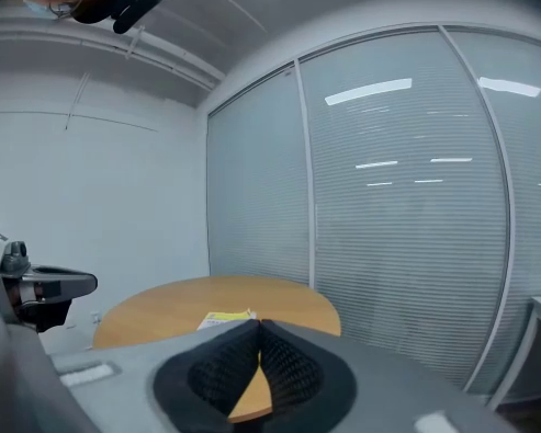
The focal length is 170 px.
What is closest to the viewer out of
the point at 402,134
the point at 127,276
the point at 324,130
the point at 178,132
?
the point at 402,134

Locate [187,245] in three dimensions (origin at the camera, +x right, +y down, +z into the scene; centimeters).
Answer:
(-86.3, 28.3, 157.9)

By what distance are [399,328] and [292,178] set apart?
110.7 centimetres

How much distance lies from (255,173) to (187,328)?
3.660ft

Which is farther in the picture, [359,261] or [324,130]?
[324,130]

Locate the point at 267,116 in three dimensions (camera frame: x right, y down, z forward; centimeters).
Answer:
(-2.0, -80.0, 124.7)

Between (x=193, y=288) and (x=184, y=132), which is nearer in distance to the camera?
(x=193, y=288)

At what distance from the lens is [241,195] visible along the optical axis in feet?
4.465

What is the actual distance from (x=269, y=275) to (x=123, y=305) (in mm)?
925

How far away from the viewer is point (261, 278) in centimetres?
104.2

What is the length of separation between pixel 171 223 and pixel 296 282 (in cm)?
130.3

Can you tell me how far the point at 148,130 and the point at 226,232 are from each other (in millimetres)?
1357

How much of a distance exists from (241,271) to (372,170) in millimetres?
1178

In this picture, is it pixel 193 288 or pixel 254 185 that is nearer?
pixel 193 288

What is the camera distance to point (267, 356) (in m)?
0.084

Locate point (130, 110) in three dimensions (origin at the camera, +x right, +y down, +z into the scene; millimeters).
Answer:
(-1395, -1137, 1242)

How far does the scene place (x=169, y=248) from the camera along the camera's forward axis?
1.439 metres

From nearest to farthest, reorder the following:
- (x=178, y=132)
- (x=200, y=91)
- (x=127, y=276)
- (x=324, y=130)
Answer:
(x=324, y=130) → (x=127, y=276) → (x=178, y=132) → (x=200, y=91)

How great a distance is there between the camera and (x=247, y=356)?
8.1 cm

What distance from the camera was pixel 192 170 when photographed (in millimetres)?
1756

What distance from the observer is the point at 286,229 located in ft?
3.623

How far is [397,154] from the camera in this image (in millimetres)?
743

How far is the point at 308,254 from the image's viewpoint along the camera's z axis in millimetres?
1004
